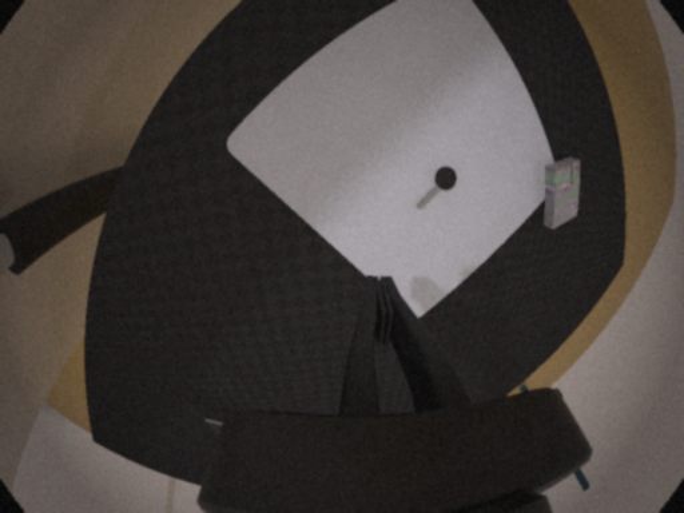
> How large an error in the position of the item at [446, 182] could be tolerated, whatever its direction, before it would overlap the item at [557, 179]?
0.145 m
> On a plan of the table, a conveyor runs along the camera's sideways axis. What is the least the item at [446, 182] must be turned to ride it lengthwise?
56 deg
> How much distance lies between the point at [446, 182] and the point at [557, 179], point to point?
0.165 m
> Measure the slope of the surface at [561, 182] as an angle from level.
2 deg
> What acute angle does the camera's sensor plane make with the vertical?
61 deg
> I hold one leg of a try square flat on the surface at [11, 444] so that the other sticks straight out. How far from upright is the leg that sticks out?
90 deg
